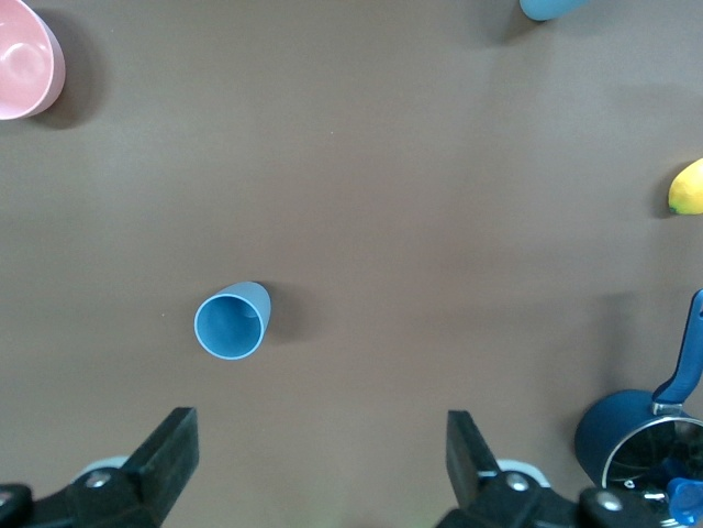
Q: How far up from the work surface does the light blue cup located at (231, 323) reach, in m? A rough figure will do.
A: 0.10 m
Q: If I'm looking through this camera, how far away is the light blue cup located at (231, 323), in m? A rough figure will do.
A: 0.54 m
